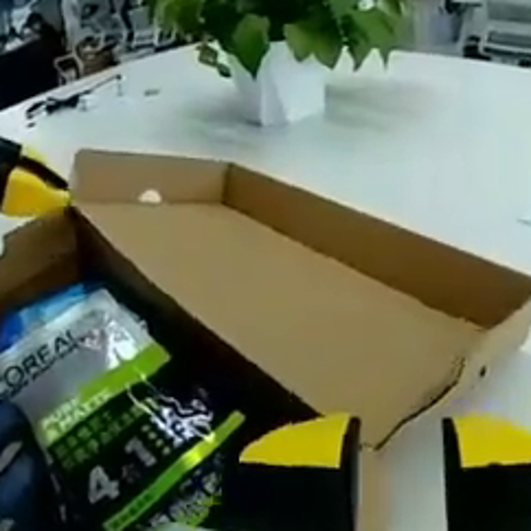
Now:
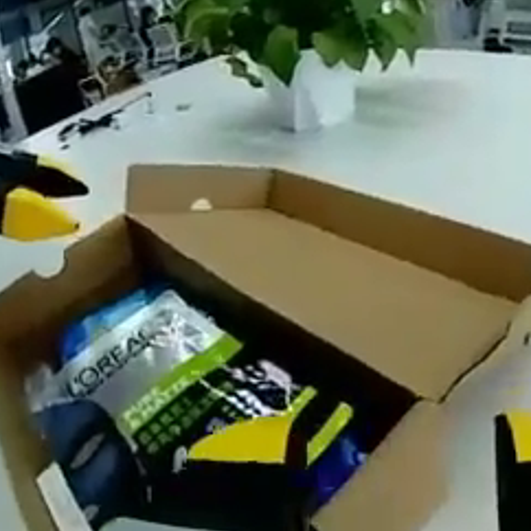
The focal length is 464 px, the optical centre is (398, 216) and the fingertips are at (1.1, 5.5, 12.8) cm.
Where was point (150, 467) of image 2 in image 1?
[65, 484]
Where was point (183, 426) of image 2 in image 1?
[101, 443]
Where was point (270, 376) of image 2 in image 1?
[197, 394]
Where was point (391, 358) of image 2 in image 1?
[331, 382]
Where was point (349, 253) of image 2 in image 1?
[301, 259]
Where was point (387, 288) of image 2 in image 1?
[335, 301]
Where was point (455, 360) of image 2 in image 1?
[401, 397]
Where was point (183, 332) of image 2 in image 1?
[112, 336]
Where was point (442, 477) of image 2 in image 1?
[383, 517]
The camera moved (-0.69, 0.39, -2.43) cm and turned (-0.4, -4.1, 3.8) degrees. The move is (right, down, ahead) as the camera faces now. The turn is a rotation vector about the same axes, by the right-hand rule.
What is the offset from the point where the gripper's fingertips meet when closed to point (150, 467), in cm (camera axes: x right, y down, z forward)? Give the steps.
Same point in image 1: (65, 484)
Lens distortion: too large to triangulate
Estimated depth ≈ 15.1 cm
Right of the camera ≈ -10.2 cm
Down from the camera ≈ 10.4 cm
From the fingertips = (right, down, depth) - fingertips = (-10.2, 10.4, 15.1) - (1.1, 5.5, 12.8) = (-11.3, 4.9, 2.3) cm
Between the fingers? no
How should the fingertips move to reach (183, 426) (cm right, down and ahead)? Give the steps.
Same point in image 1: (101, 443)
Lens distortion: too large to triangulate
Estimated depth ≈ 16.9 cm
Right of the camera ≈ -9.2 cm
Down from the camera ≈ 9.1 cm
From the fingertips = (right, down, depth) - fingertips = (-9.2, 9.1, 16.9) - (1.1, 5.5, 12.8) = (-10.3, 3.6, 4.1) cm
Between the fingers? no
